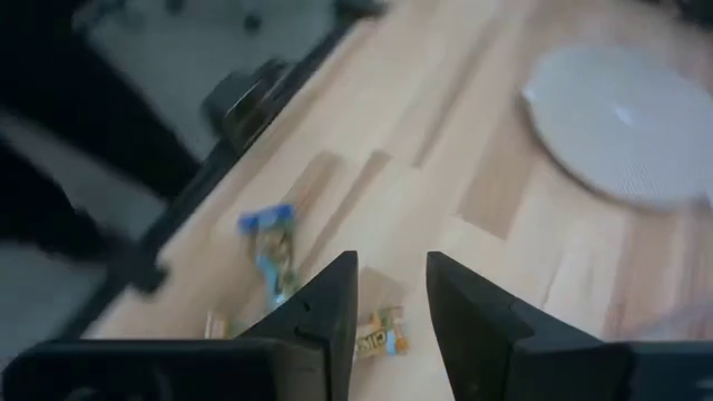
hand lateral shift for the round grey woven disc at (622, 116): Right: 250 millimetres
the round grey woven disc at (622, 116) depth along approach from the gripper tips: 266 millimetres
